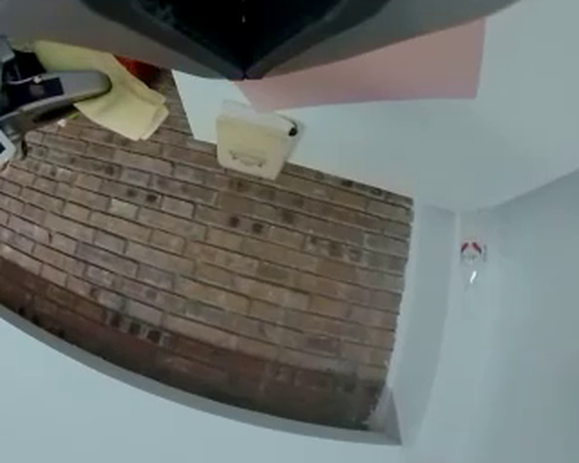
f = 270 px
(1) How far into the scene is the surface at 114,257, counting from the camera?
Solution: 77.9 centimetres
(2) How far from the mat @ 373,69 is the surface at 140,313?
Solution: 86.0 centimetres
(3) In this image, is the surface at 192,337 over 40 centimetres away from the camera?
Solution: yes
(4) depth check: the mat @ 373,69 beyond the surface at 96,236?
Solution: no
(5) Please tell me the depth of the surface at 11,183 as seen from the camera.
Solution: 76.0 centimetres
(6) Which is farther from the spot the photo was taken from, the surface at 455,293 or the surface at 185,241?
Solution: the surface at 185,241
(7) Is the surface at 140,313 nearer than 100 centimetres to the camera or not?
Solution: yes
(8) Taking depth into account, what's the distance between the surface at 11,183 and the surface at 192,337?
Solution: 96.0 centimetres
